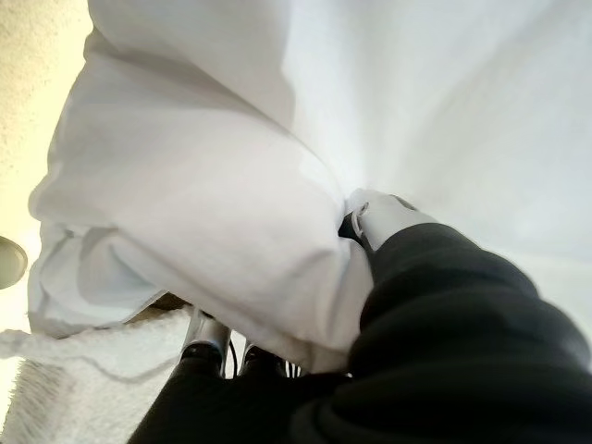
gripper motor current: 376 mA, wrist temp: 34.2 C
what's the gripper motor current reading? The gripper motor current is 376 mA.
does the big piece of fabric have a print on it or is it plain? It looks plain, with just folds and creases.
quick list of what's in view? fabric, gripper parts, a fuzzy textile, a pale surface
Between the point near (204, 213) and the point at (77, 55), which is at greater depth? I'd go with the point at (77, 55).
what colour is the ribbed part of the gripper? black
